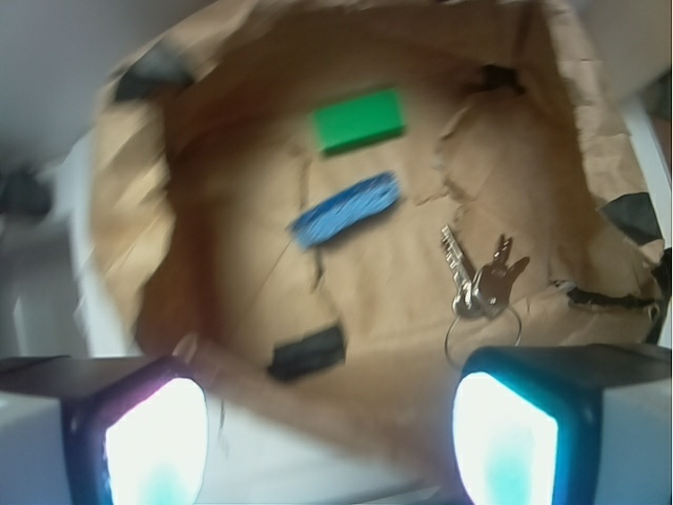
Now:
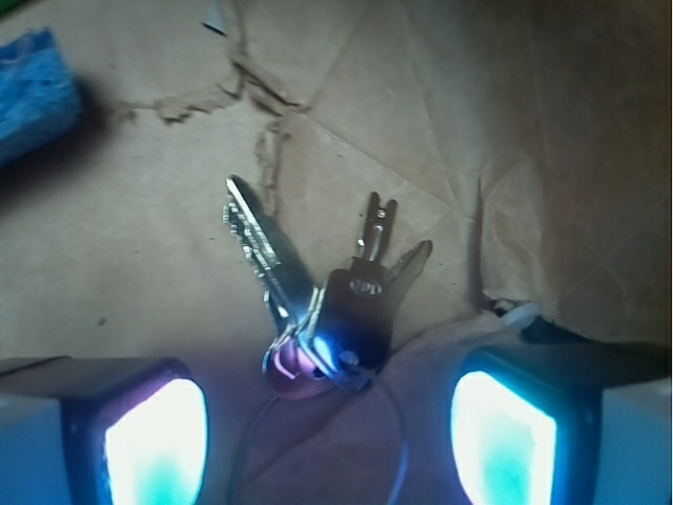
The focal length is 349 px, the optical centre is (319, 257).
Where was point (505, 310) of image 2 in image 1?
[559, 284]
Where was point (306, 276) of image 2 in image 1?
[473, 267]
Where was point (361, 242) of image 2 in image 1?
[496, 255]
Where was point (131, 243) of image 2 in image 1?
[402, 250]
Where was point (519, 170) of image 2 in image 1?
[570, 226]
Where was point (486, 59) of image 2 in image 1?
[556, 177]
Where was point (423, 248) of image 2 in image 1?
[525, 259]
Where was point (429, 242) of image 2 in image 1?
[528, 257]
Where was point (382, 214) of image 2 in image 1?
[505, 243]
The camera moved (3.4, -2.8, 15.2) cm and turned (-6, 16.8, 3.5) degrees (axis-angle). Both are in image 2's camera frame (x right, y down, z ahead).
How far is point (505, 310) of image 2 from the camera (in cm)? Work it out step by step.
In image 1: (559, 284)
Lens distortion: too large to triangulate
Estimated depth ≈ 8.6 cm
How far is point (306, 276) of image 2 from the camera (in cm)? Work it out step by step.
In image 1: (473, 267)
Lens distortion: small
Corrected for the turn = (473, 267) rotated by (6, -16.8, -3.5) degrees = (361, 225)
Parallax in x = 361 - 306 = 55 px
Pixels from centre = 361 - 319 = 42 px
Depth = (focal length × move right - pixels from centre × move ahead) / parallax = (349 × 3.4 - 42 × 15.2) / 55 = (1186.6 - 638.4) / 55 = 548.2 / 55 = 10.0 cm
